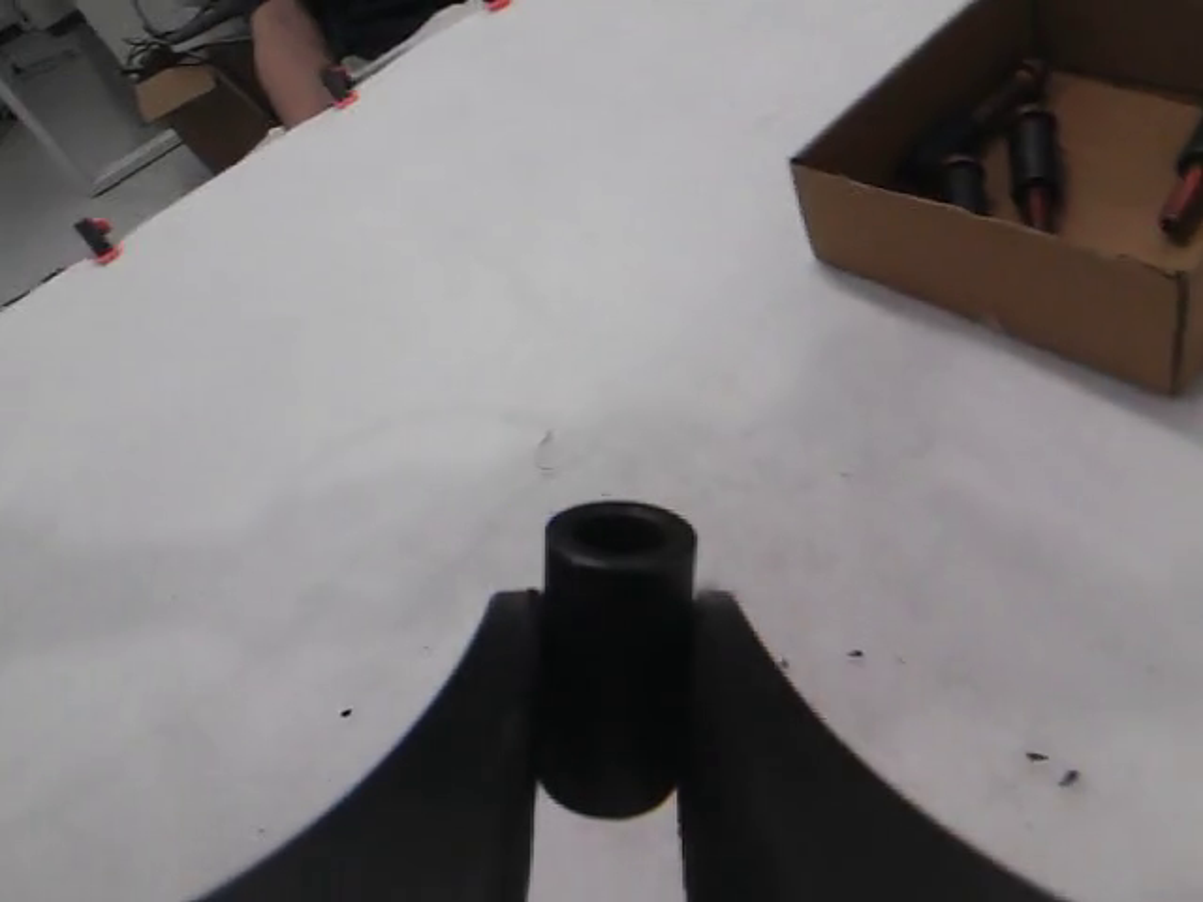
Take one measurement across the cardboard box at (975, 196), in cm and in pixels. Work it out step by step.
True span ≈ 13.4 cm
Edges: (799, 196), (1164, 196)
Apparent span = 1164 - 799 = 365 px
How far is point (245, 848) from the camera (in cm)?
29.6
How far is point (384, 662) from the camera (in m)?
0.324
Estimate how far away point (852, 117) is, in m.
0.385
